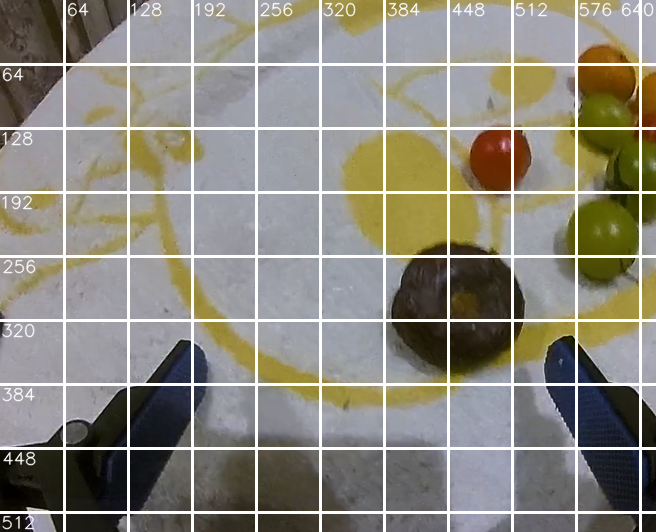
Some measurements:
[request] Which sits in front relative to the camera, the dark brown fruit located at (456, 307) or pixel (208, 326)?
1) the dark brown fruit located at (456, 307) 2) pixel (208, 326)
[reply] 1
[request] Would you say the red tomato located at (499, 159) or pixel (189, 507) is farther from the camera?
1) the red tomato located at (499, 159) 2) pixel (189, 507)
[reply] 1
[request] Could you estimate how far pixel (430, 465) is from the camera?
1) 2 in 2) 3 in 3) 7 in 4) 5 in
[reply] 4
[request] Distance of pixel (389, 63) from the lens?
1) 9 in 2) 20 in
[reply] 1
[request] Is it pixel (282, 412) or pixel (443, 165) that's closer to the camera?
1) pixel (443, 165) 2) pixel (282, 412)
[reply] 2
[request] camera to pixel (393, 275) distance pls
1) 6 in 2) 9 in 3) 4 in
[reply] 1
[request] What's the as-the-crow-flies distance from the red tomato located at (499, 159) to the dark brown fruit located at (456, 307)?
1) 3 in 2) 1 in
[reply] 1
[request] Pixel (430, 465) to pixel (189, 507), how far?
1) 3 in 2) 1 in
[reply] 1
